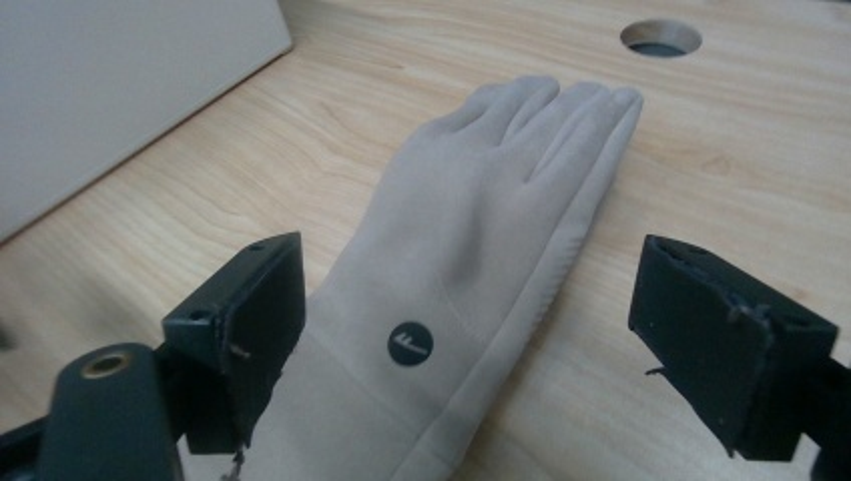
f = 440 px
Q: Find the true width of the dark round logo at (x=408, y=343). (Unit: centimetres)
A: 1.4
